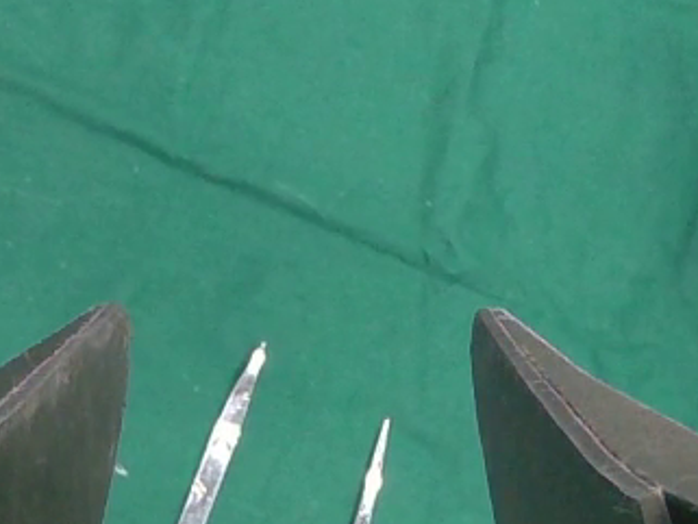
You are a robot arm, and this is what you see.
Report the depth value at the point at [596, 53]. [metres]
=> Approximately 0.483 metres
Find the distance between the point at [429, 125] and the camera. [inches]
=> Approximately 17.0 inches
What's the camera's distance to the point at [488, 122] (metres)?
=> Approximately 0.445 metres
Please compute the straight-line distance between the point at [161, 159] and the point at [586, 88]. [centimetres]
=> Approximately 24.3 centimetres
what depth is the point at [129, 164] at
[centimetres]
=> Approximately 37.0 centimetres
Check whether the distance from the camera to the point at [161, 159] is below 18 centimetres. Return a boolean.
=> False
